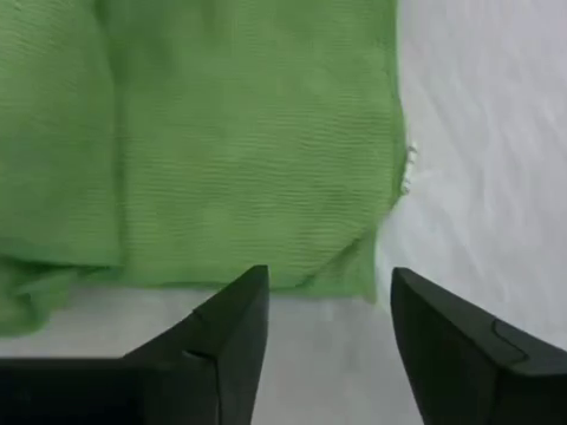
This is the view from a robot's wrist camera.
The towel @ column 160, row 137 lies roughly 9.6 centimetres from the fingertips.
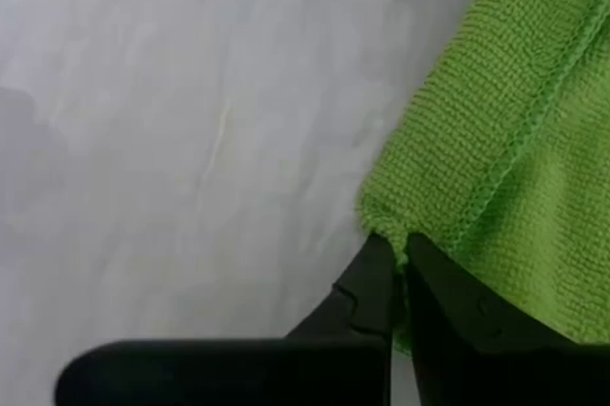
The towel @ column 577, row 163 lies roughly 5.4 centimetres from the fingertips.
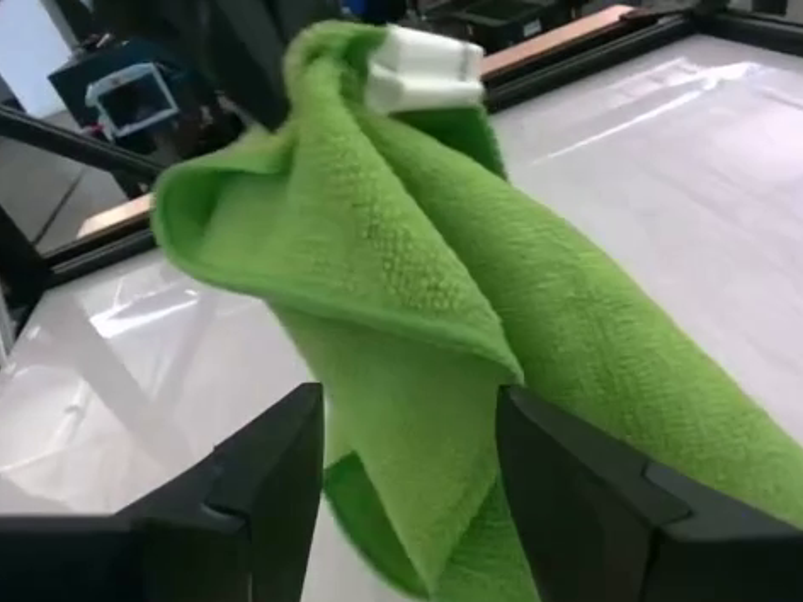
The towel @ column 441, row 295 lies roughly 2.1 centimetres from the fingertips.
